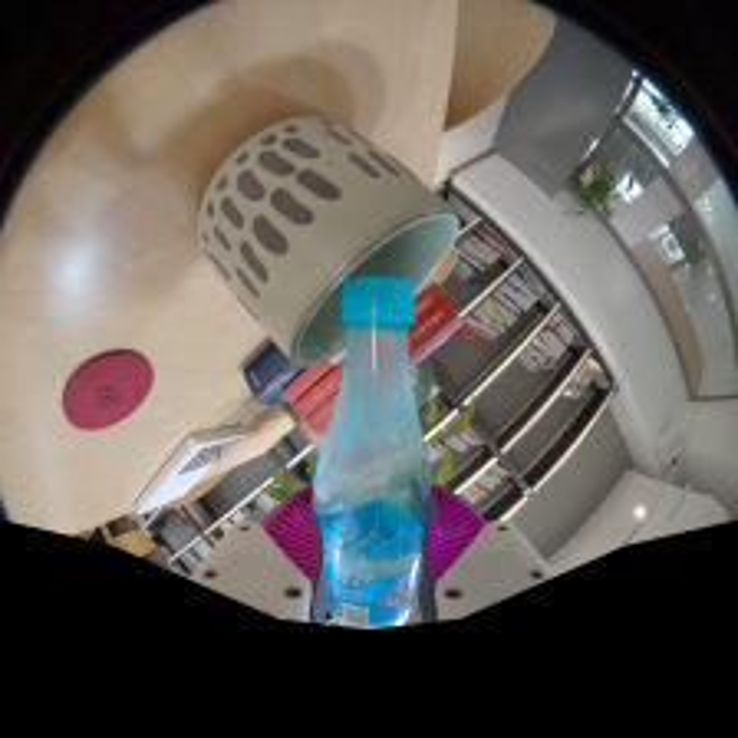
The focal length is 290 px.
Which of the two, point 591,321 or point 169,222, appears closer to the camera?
point 169,222

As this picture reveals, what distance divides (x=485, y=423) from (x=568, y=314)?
1.009 m

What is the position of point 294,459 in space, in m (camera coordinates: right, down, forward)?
(-0.485, 0.590, 1.753)

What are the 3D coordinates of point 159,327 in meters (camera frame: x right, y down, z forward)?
(-0.138, -0.026, 0.150)

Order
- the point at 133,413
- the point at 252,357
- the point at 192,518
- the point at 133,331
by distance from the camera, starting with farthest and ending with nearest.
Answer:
the point at 192,518 → the point at 252,357 → the point at 133,413 → the point at 133,331

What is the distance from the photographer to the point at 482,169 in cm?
168.5

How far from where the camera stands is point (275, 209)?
0.078 meters

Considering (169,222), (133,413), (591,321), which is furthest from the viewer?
(591,321)

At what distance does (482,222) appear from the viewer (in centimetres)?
180.0

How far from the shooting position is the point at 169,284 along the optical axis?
5.16 inches

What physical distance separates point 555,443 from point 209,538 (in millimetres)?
2907

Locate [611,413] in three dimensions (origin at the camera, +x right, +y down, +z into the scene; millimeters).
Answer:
(2179, 410, 1870)

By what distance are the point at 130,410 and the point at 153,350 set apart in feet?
0.212

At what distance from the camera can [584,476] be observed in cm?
186.3

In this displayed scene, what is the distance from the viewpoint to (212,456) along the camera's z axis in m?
0.415

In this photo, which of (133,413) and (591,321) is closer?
(133,413)

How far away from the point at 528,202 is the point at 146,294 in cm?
233.9

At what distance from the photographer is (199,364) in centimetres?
22.4

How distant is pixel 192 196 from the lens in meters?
0.097

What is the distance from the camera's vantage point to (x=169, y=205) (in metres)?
0.091

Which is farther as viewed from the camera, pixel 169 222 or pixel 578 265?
pixel 578 265

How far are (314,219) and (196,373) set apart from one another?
21.7 centimetres

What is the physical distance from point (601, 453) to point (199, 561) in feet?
12.672
